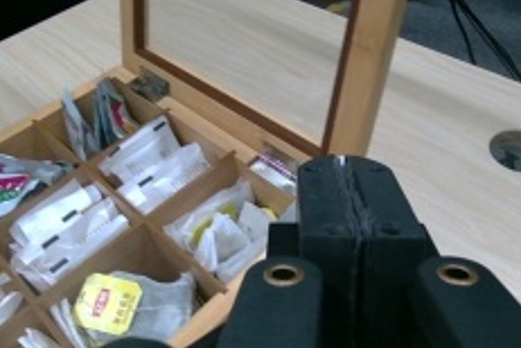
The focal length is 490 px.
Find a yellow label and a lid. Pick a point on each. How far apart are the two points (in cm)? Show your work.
Yellow label: pixel (109, 294), depth ≈ 26.1 cm
Lid: pixel (276, 66), depth ≈ 30.6 cm
Difference across the image ≈ 15.7 cm
Depth difference = 30.6 - 26.1 = 4.5 cm
Distance = √(difference across the image² + depth difference²) = √(15.7² + 4.5²) = 16.3 cm
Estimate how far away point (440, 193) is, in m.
0.376
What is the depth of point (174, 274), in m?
0.289
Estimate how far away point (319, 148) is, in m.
0.287
